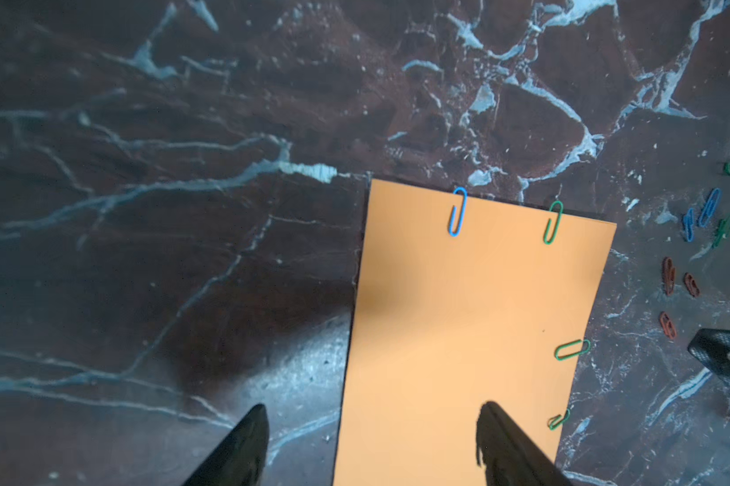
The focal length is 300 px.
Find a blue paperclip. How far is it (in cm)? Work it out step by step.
Location: (708, 211)
Endpoints: (700, 227), (718, 189)
Size in pixels = √((718 − 700)² + (227 − 189)²) = 42 px
Physical size ≈ 3.0 cm
Depth = focal length × physical size / size in pixels = 300 × 3.0 / 42 = 21.4 cm
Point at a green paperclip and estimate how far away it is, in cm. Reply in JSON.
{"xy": [548, 242], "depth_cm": 15.9}
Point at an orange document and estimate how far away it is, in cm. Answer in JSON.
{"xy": [468, 309], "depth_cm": 14.8}
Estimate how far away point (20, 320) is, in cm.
8.6
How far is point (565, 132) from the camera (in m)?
0.154
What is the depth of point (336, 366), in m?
0.126
